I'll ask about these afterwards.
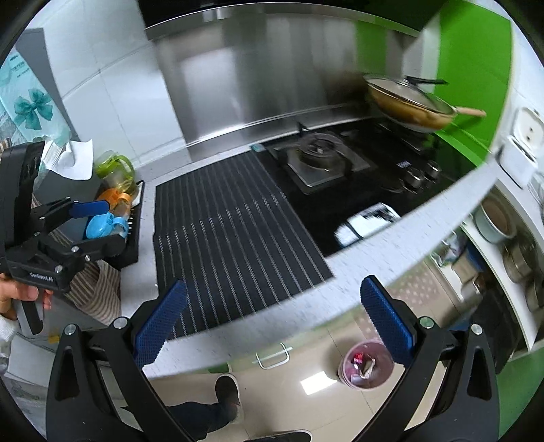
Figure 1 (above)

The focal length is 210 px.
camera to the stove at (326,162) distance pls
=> 0.468 m
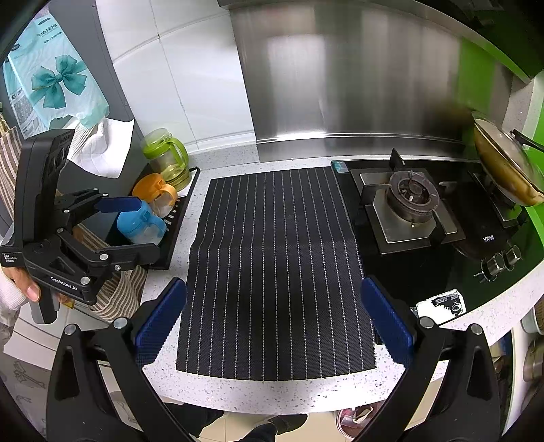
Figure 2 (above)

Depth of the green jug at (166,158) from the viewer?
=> 0.440 m
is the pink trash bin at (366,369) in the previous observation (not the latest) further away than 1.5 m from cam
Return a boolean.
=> false
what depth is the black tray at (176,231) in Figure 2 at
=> 0.420 m
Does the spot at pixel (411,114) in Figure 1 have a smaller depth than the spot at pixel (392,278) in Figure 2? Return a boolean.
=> false
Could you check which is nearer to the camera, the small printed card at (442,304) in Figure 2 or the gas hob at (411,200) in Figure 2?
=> the small printed card
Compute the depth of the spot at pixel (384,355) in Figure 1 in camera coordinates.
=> 0.625 m
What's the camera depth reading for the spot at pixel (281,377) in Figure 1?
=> 0.801 m
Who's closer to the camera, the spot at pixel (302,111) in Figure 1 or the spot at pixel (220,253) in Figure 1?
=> the spot at pixel (220,253) in Figure 1
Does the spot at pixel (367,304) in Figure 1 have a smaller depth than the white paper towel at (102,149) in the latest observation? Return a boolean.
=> true
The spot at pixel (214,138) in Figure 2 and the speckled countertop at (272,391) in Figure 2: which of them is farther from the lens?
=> the spot at pixel (214,138) in Figure 2
